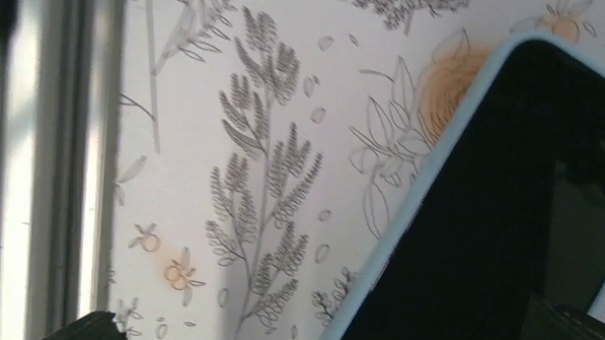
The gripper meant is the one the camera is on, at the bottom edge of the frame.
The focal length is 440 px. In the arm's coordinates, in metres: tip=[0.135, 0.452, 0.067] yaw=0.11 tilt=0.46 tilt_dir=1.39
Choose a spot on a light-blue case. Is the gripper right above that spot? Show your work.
Light-blue case: pixel (371, 271)
Where the gripper would land: (313, 275)
Error right in the picture ~ 0.020 m
Error up in the picture ~ 0.001 m
Picture right, in the arm's axes = (cos(yaw), sin(yaw)) = (cos(0.11), sin(0.11)) = (0.994, 0.110)
Picture up, in the arm's axes = (-sin(yaw), cos(yaw)) = (-0.110, 0.994)
Move = error right * picture right + error up * picture up = 0.020 * (0.994, 0.110) + 0.001 * (-0.110, 0.994) = (0.020, 0.003) m
Goal = tip + move = (0.135, 0.452) + (0.020, 0.003) = (0.155, 0.455) m
Length of the move = sqrt(0.020**2 + 0.003**2) = 0.02022 m
Lined up (within 0.02 m)? 0.02022 >= 0.02, so no
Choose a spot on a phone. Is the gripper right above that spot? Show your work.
Phone: pixel (547, 166)
Where the gripper would land: (313, 275)
Error right in the picture ~ 0.081 m
Error up in the picture ~ 0.036 m
Picture right, in the arm's axes = (cos(yaw), sin(yaw)) = (cos(0.11), sin(0.11)) = (0.994, 0.110)
Picture up, in the arm's axes = (-sin(yaw), cos(yaw)) = (-0.110, 0.994)
Move = error right * picture right + error up * picture up = 0.081 * (0.994, 0.110) + 0.036 * (-0.110, 0.994) = (0.077, 0.045) m
Goal = tip + move = (0.135, 0.452) + (0.077, 0.045) = (0.212, 0.497) m
Length of the move = sqrt(0.077**2 + 0.045**2) = 0.089 m
Lined up (within 0.02 m)? 0.089 >= 0.02, so no
